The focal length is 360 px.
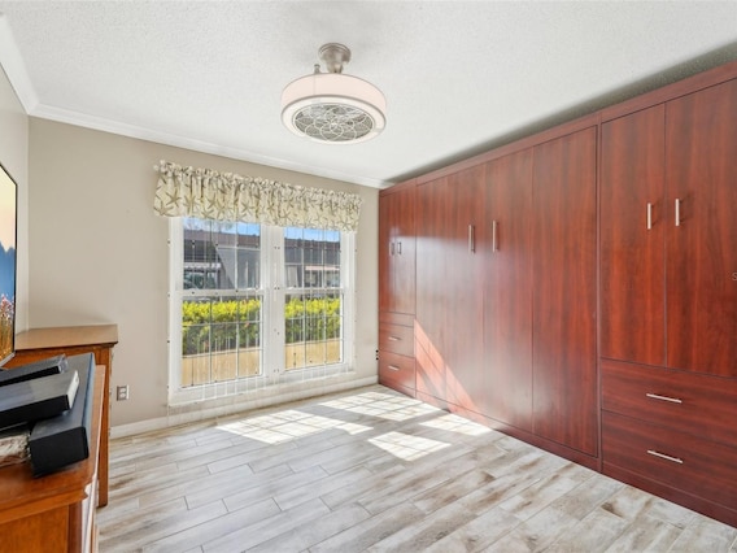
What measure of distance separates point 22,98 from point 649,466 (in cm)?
446

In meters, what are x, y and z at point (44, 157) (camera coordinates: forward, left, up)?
(2.51, 2.31, 0.85)

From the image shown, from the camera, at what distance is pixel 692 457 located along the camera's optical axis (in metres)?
1.95

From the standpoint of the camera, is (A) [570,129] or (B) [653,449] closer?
(B) [653,449]

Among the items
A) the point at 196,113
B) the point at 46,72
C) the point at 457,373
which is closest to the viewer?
the point at 46,72

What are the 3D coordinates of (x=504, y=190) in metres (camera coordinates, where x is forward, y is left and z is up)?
(2.91, -1.10, 0.70)

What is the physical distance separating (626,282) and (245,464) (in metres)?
2.70

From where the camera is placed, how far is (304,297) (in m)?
3.77

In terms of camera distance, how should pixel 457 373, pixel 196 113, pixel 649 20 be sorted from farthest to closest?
1. pixel 457 373
2. pixel 196 113
3. pixel 649 20

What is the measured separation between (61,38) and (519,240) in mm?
3059

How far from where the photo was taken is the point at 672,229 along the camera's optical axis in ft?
6.67

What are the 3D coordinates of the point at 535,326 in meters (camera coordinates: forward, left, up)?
(2.70, -1.25, -0.38)

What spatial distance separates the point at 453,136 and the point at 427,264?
1.22 meters

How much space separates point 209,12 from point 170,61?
1.67 feet

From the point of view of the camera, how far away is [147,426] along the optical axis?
2.88 meters

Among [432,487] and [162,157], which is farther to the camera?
[162,157]

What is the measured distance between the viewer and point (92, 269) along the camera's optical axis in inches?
106

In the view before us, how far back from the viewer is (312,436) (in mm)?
2796

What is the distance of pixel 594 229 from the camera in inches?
93.4

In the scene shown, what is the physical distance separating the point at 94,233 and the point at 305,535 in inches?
102

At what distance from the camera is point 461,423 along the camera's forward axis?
3.11 metres

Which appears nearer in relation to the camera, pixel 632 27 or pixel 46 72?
pixel 632 27

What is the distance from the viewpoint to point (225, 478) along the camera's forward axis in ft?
7.29
